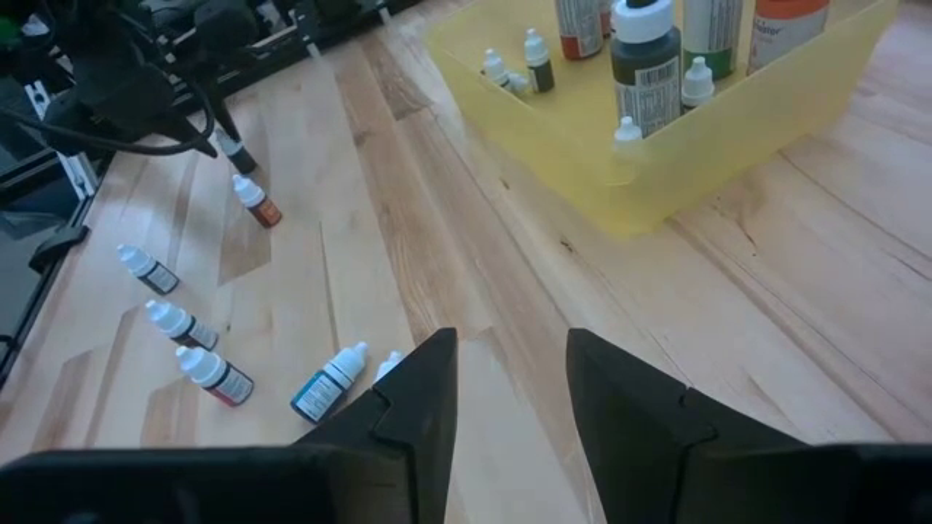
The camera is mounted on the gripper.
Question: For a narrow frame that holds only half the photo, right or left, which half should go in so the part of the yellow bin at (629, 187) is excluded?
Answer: left

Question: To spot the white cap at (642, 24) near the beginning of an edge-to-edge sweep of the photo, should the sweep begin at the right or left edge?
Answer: right

